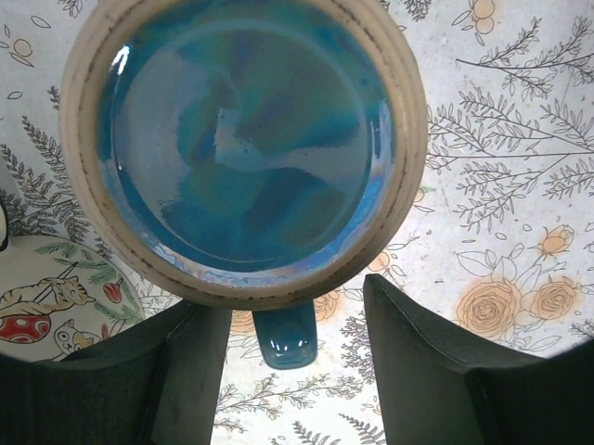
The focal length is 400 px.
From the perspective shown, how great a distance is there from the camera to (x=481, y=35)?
0.622 feet

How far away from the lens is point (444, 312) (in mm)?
235

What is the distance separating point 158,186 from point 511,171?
0.190 m

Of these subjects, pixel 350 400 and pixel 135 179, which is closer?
pixel 135 179

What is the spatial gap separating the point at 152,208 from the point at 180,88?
2.8 cm

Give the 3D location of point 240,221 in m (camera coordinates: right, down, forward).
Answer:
(-0.013, 0.000, 0.094)

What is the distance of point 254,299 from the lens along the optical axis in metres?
0.098

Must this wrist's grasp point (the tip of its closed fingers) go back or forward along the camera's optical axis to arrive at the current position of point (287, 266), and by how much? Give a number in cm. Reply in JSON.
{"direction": "back", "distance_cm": 5.3}

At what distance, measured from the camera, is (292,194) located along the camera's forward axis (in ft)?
0.305

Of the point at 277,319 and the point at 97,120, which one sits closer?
the point at 97,120

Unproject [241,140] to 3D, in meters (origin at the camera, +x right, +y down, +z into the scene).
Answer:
(-0.012, -0.018, 0.090)

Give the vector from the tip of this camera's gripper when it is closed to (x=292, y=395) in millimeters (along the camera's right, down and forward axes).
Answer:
(-4, 87, 97)

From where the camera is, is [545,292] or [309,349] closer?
[309,349]

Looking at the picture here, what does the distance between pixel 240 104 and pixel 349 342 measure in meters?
0.184

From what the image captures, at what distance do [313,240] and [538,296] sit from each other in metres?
0.204

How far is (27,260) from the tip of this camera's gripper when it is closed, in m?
0.124

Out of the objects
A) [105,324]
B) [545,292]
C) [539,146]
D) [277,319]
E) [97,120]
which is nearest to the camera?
[97,120]

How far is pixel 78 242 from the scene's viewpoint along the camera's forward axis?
0.685ft

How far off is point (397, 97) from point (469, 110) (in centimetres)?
13.5

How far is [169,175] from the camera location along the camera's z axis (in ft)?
0.300

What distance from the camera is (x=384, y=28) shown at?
84mm

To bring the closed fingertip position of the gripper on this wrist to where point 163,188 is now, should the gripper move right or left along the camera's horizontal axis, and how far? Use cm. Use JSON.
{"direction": "left", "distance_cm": 3.2}

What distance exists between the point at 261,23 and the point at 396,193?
0.047m

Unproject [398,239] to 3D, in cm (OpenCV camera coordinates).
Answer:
(5.6, 1.0, 21.9)

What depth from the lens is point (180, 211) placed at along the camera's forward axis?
9.3cm

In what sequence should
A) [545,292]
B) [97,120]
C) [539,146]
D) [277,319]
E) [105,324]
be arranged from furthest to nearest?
[545,292]
[539,146]
[105,324]
[277,319]
[97,120]

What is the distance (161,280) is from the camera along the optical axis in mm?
96
